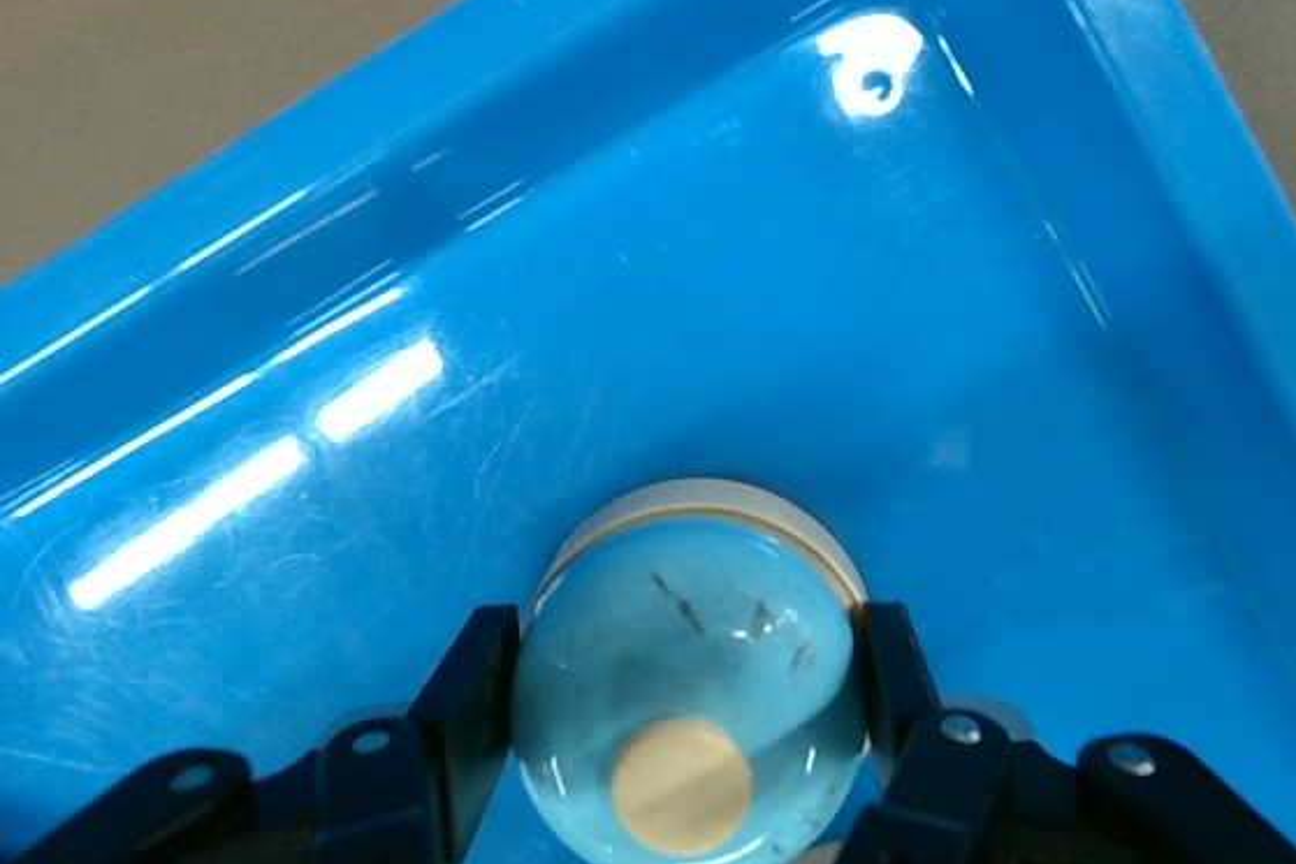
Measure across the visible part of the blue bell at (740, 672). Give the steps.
Actual span ~ 5.3 cm
Opposite edges: (515, 672), (863, 672)
Span in the image = 863 - 515 = 348 px
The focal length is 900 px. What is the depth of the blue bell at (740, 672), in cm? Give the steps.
Depth = focal length * actual span / span in the image = 900 * 5.3 / 348 = 13.7 cm
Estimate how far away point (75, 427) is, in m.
0.154
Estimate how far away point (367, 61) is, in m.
0.129
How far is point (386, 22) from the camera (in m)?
0.163
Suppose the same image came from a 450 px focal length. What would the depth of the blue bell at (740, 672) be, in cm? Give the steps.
Depth = focal length * actual span / span in the image = 450 * 5.3 / 348 = 6.9 cm
